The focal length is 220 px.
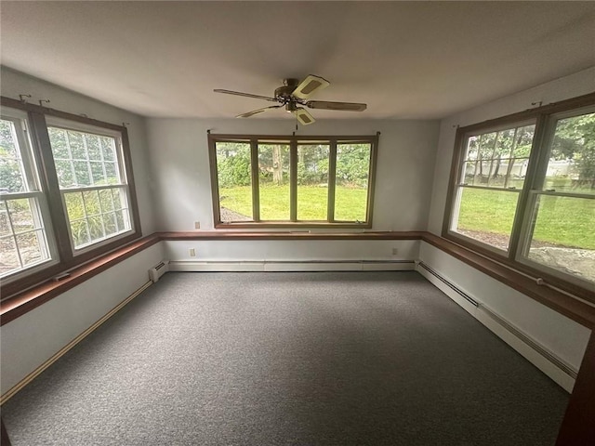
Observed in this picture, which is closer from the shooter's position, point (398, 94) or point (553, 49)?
point (553, 49)

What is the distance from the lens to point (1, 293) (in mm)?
1669

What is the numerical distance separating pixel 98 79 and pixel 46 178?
0.96 meters

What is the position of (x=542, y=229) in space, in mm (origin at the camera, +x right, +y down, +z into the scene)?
(2232, 55, 2041)

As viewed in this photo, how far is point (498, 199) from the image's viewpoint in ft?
8.08

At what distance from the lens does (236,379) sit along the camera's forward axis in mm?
1693

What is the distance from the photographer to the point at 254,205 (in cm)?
363

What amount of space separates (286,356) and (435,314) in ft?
5.72

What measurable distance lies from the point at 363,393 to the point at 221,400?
99cm

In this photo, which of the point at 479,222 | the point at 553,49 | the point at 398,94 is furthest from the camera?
the point at 479,222

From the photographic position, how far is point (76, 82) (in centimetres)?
192

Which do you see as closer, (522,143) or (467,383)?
(467,383)

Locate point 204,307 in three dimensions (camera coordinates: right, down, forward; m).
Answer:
(-1.09, 0.98, 2.61)

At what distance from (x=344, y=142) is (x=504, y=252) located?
2387 mm

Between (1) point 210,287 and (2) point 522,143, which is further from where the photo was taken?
(1) point 210,287

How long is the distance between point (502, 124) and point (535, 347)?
7.03 ft

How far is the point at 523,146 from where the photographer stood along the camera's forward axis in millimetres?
2191

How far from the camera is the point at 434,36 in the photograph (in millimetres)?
1242

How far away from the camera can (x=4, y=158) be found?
5.61 feet

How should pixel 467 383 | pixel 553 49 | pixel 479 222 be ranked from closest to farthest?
pixel 553 49
pixel 467 383
pixel 479 222

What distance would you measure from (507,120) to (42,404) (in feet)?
14.9

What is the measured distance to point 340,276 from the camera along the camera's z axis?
3.44 meters

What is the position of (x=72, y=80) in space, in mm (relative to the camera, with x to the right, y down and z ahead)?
(-1888, -1195, 1876)
